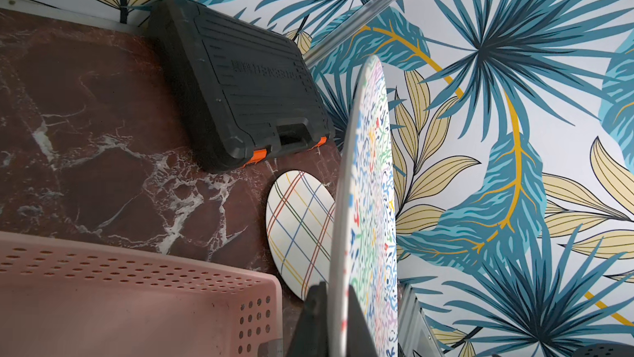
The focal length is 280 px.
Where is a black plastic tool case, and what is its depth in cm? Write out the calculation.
Location: (237, 75)
Endpoints: (213, 11), (269, 156)
Span in the image = √((269 - 213)² + (156 - 11)²) = 155 px
Physical span ≈ 27.0 cm
Depth = focal length · physical span / span in the image = 280 · 27.0 / 155 = 48.8 cm
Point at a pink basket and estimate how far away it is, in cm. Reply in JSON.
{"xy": [52, 312], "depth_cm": 25.0}
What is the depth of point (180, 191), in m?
0.40
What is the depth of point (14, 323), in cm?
23.1
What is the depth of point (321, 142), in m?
0.67
